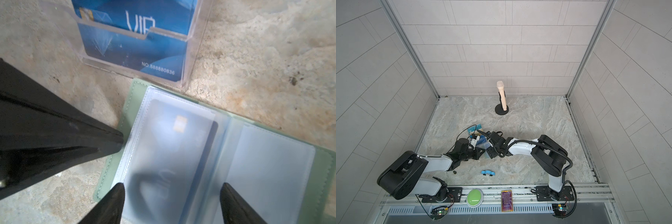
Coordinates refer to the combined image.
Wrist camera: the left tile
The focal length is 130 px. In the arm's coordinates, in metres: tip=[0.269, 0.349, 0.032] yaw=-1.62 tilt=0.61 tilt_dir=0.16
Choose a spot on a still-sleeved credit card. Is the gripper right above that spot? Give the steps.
Still-sleeved credit card: at (171, 143)
Where the gripper would land: (169, 187)
Error right in the image ≈ 0.003 m
Error up in the image ≈ 0.030 m
Image right, in the arm's axes = (cos(yaw), sin(yaw)) = (cos(-1.62), sin(-1.62)) = (-0.049, -0.999)
Image up, in the arm's axes = (-sin(yaw), cos(yaw)) = (0.999, -0.049)
Move = error right × image right + error up × image up = 0.003 × (-0.049, -0.999) + 0.030 × (0.999, -0.049) = (0.030, -0.004) m
Goal = tip + move = (0.269, 0.349) + (0.030, -0.004) = (0.299, 0.345) m
Distance to move = √(0.030² + (-0.004)²) = 0.030 m
Lined up (within 0.02 m)? 0.030 ≥ 0.02, so no
